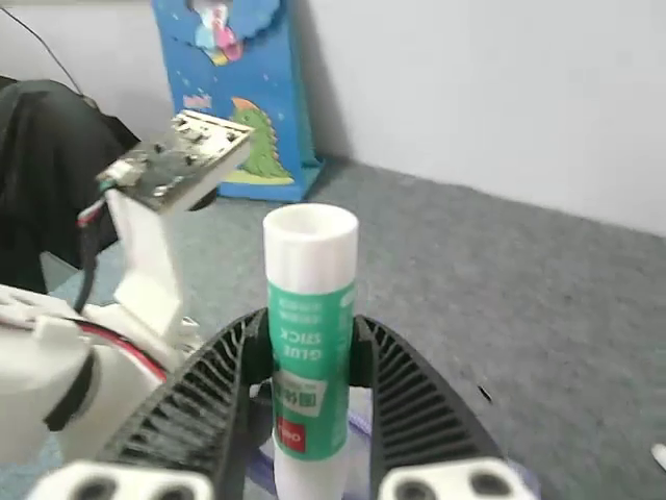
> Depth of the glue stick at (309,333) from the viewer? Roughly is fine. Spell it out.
Eleven centimetres.
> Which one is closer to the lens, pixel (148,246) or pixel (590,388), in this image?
Pixel (148,246).
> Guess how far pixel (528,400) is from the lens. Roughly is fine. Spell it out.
Thirty-six centimetres.
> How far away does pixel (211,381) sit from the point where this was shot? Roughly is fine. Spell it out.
Ten centimetres.
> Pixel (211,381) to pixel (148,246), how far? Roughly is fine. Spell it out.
Seven centimetres.
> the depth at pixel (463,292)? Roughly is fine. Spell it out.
Forty-five centimetres.
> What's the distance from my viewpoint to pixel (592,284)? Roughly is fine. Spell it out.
Forty-three centimetres.
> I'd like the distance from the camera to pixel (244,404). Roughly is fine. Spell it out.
Ten centimetres.
